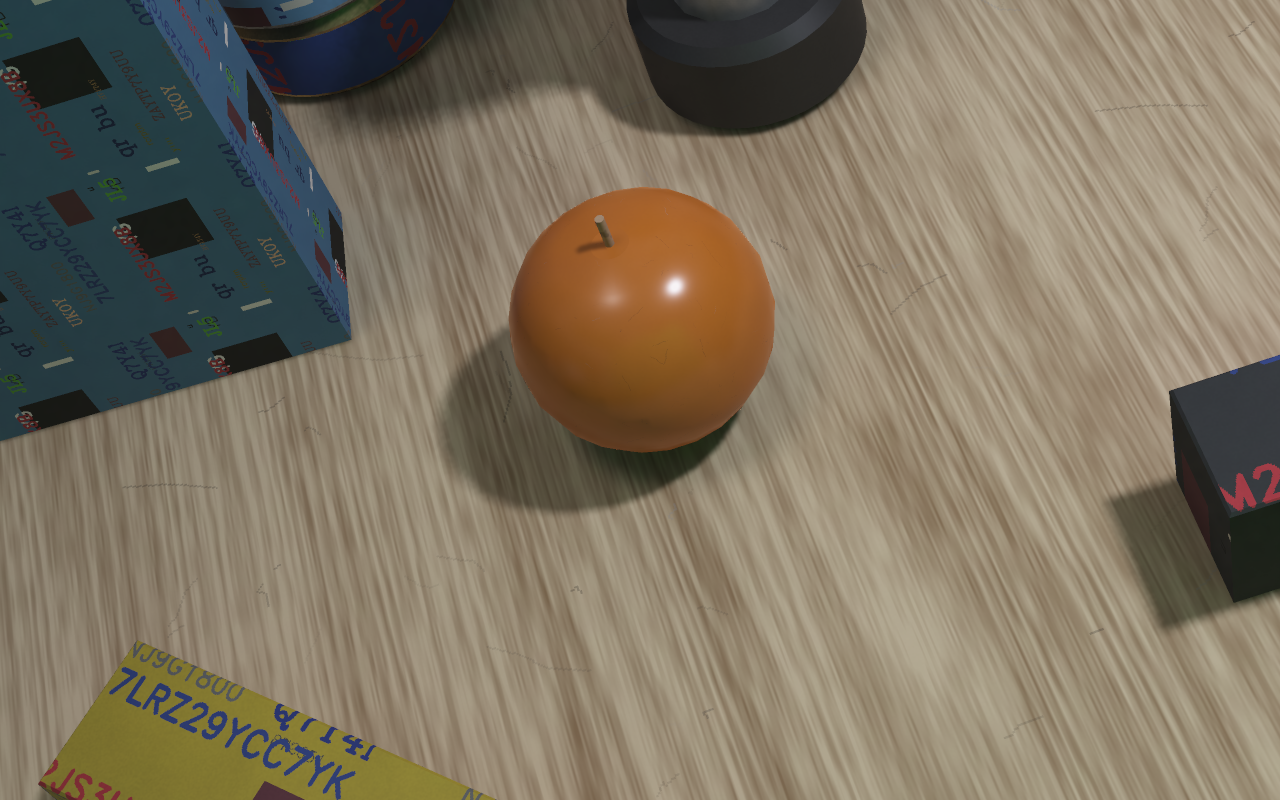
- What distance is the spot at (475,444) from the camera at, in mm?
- 584 mm.
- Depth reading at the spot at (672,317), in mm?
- 516 mm.
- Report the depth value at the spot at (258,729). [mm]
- 500 mm.
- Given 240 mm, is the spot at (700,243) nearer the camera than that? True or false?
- False.
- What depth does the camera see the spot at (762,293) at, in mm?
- 536 mm.
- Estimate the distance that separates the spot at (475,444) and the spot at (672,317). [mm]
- 93 mm.
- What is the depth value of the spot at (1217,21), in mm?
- 602 mm.
